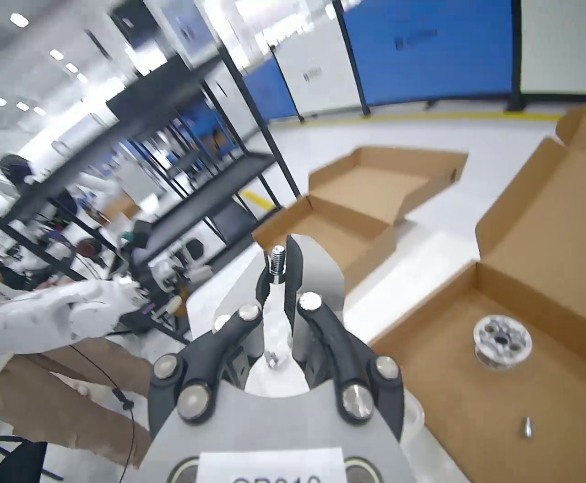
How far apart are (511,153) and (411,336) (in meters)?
1.52

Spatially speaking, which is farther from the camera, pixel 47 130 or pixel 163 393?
pixel 47 130

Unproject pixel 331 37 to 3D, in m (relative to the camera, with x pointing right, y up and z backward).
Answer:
(0.452, 1.990, -2.039)

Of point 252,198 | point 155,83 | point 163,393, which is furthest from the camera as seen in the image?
point 252,198

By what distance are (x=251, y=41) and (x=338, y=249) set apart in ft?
13.26

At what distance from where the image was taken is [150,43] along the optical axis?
8.192 ft

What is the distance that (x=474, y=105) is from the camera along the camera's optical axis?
162.1 cm

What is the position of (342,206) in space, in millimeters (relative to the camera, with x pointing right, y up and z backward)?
(139, 79, -540)

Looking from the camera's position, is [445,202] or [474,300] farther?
[445,202]

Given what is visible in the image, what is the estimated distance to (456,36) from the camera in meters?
1.35

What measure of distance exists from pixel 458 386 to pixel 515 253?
0.20m

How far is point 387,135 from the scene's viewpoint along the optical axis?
1.90 metres

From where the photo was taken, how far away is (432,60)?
1559mm

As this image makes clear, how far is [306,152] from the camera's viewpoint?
2.45 m

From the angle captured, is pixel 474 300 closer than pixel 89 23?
Yes

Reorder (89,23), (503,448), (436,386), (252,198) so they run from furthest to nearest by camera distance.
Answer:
(89,23), (252,198), (436,386), (503,448)

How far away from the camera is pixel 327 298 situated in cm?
9.1

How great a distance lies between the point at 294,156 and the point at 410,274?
2.39 metres

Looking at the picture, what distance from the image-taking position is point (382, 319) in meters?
0.38

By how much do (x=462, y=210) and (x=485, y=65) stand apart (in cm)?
116.8

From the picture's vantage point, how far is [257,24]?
300.8cm

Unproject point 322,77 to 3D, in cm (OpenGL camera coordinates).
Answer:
(42.7, 186.7, -245.4)

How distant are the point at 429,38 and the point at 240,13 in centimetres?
287.9
